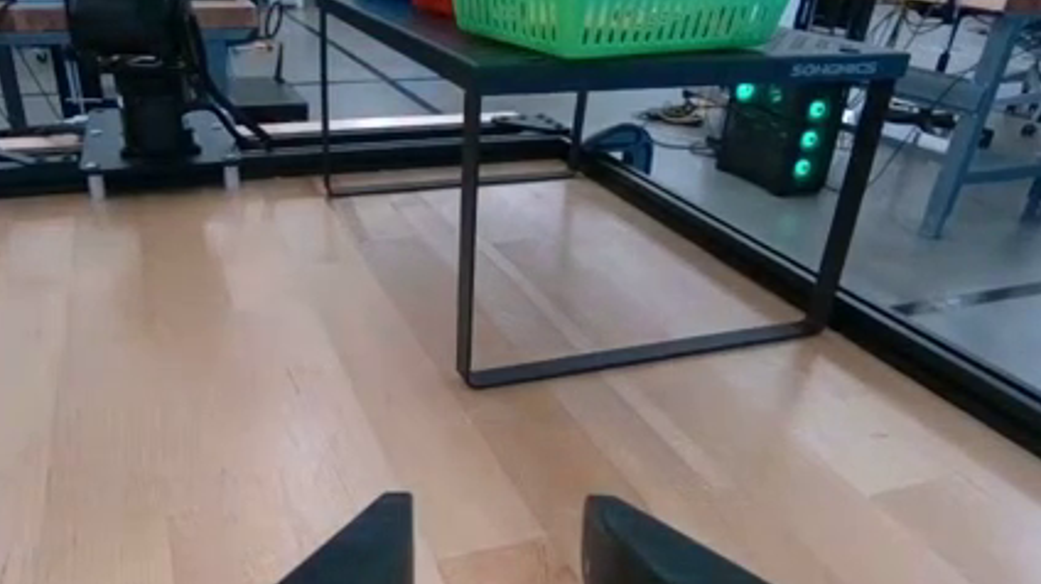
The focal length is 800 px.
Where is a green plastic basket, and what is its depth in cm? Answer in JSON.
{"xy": [575, 6], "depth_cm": 32.1}
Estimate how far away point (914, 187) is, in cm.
350.4
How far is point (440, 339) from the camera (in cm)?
45.0
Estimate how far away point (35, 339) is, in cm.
43.5
